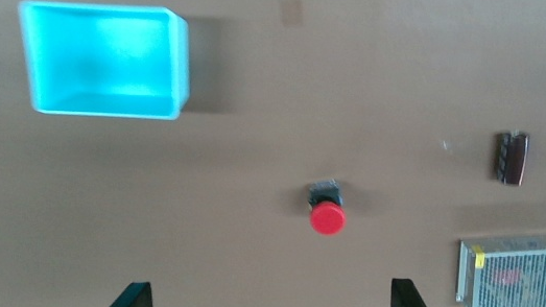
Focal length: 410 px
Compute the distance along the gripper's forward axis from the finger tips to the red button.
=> approx. 27.3 centimeters
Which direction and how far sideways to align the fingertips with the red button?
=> right by 4.1 centimeters
